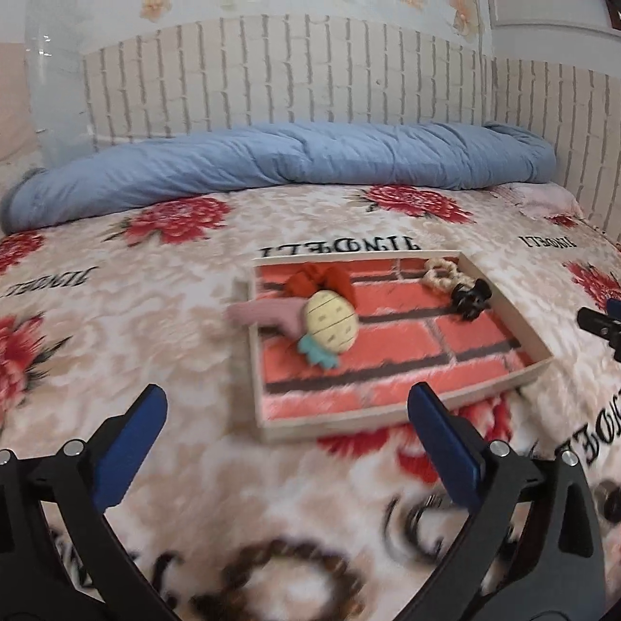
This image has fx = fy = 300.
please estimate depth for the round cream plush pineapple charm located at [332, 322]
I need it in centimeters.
It's about 27.6 cm away.
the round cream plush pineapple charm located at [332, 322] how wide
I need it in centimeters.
6.2 cm, roughly.
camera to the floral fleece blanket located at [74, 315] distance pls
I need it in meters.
About 0.356 m.
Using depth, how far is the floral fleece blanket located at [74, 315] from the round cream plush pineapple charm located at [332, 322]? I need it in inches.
They're about 14.3 in apart.
